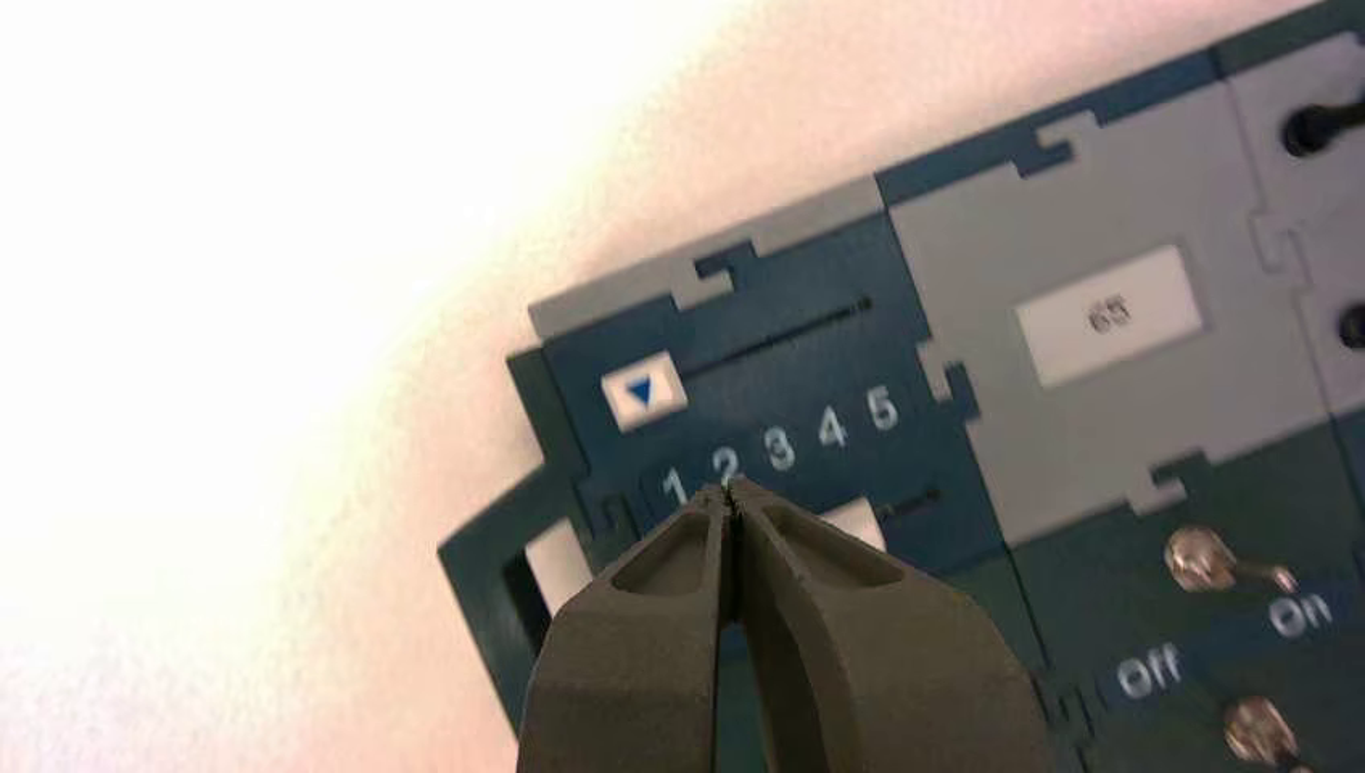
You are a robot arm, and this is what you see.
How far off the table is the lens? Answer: 27.4cm
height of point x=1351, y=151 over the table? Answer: 8.8cm
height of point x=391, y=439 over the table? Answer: 0.0cm
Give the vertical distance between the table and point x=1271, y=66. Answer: 8.8cm
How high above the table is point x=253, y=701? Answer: 0.0cm
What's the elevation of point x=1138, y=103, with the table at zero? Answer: 8.7cm
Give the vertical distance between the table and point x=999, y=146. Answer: 8.7cm
